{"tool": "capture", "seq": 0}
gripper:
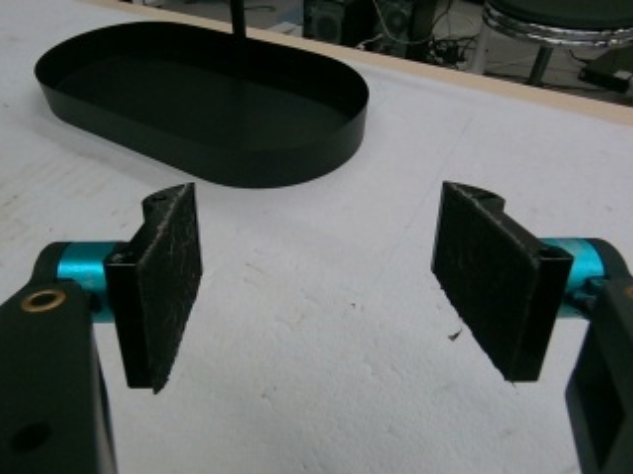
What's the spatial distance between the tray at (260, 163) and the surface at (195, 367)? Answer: 13.0 centimeters
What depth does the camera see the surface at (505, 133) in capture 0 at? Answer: 33.1 centimeters
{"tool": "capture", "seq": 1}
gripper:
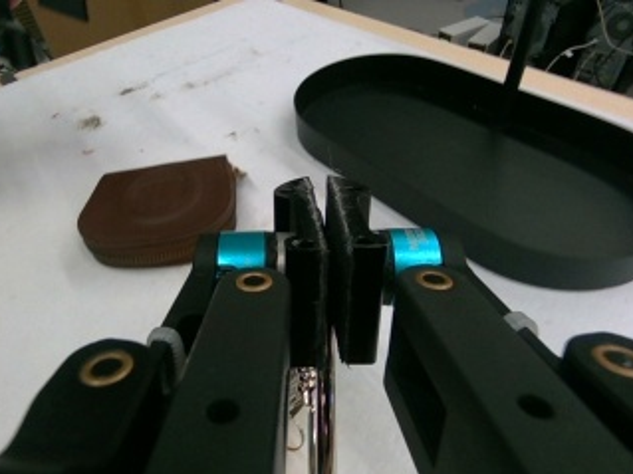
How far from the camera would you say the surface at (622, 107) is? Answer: 41.1 centimeters
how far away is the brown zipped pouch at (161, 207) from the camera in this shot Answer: 28.5 centimeters
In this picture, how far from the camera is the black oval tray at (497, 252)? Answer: 26.0 centimeters
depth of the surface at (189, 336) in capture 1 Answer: 7.8 centimeters
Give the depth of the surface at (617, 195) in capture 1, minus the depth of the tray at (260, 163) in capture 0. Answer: 4.7 centimeters
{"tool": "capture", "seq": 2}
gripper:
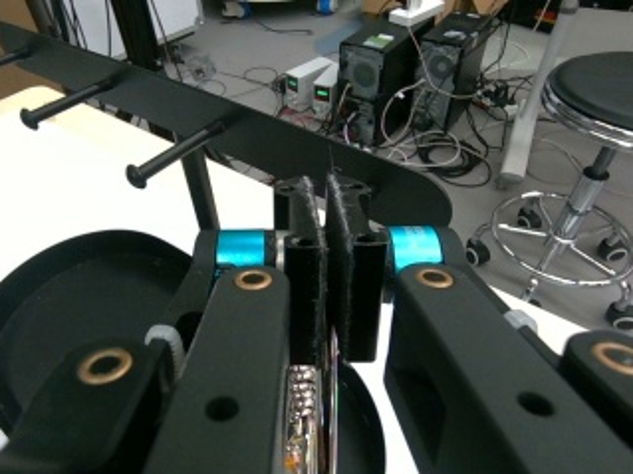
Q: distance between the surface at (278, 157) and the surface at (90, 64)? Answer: 11.0 centimeters
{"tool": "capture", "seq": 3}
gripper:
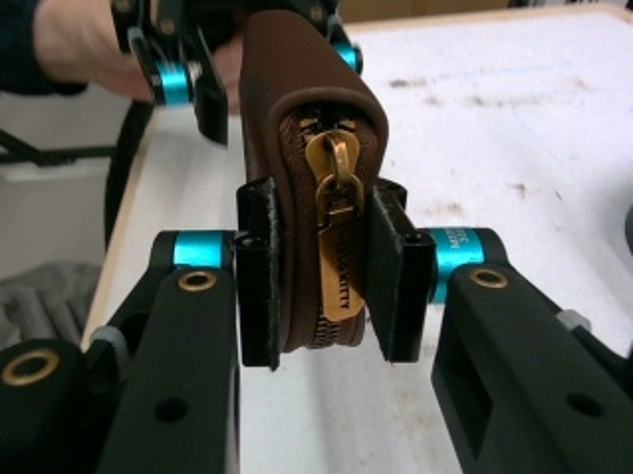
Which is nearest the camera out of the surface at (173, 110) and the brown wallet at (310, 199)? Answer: the brown wallet at (310, 199)
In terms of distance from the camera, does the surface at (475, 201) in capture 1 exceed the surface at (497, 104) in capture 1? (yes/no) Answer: no
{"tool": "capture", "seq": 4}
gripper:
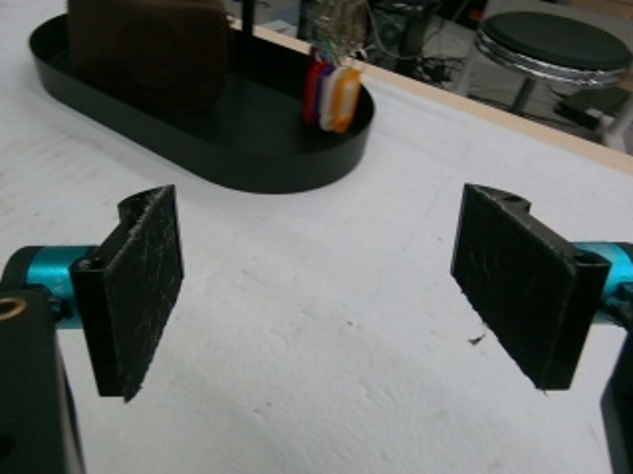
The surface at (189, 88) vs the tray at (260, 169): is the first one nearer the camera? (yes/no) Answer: no
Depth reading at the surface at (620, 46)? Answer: 95.8 centimeters
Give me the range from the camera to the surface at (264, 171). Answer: 26.1 centimeters
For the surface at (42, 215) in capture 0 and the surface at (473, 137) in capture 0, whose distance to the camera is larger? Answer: the surface at (473, 137) in capture 0
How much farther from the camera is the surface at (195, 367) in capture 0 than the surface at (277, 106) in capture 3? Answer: 9.2 centimeters
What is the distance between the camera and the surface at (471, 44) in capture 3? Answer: 46.9 centimeters
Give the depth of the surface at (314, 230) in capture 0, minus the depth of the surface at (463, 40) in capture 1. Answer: -141.4 centimeters
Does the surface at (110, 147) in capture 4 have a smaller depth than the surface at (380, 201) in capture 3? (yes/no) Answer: no
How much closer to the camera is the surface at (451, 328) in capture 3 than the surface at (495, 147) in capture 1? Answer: 27.6 centimeters
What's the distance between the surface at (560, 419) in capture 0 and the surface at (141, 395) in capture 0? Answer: 17.2 centimeters
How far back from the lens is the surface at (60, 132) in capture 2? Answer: 50.2 centimeters
